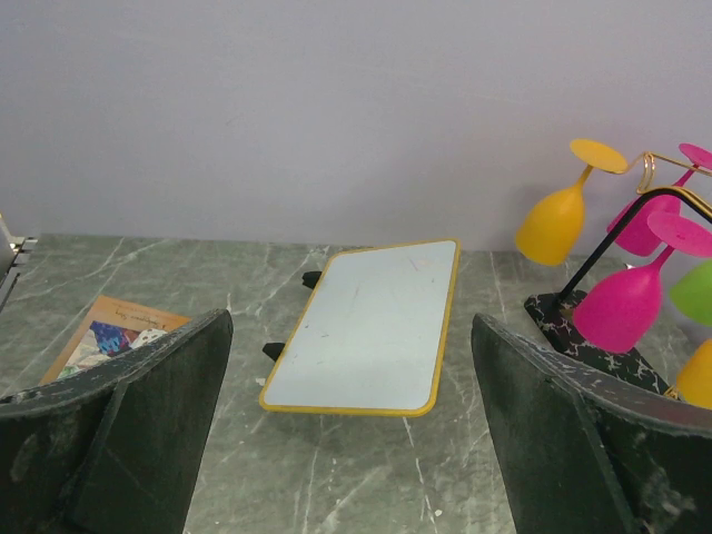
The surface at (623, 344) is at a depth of 54.7 cm.
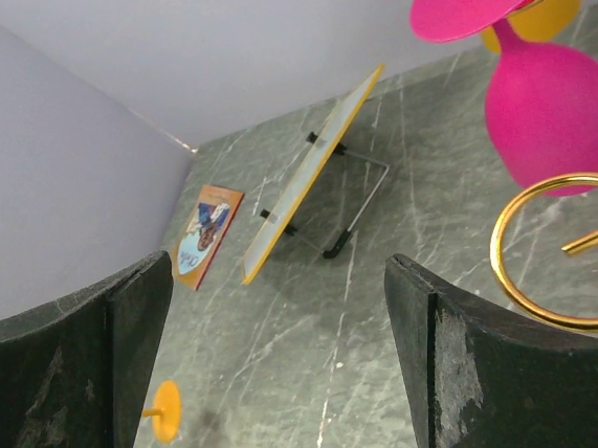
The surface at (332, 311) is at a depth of 52.8 cm.
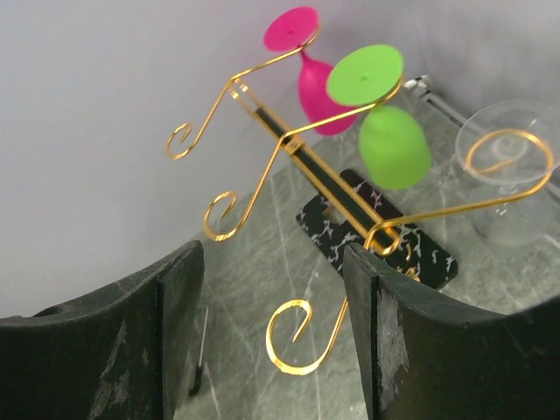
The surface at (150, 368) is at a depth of 9.1 cm.
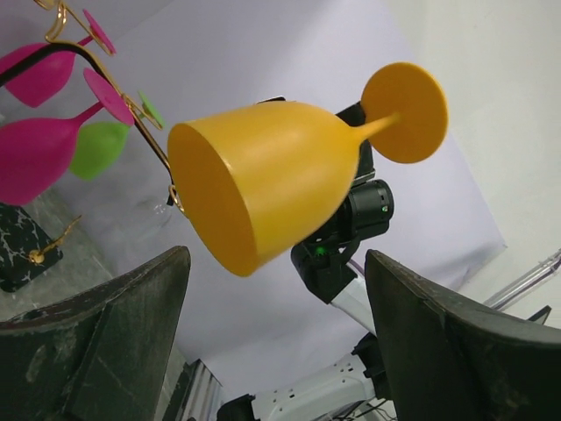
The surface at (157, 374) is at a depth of 11.6 cm.
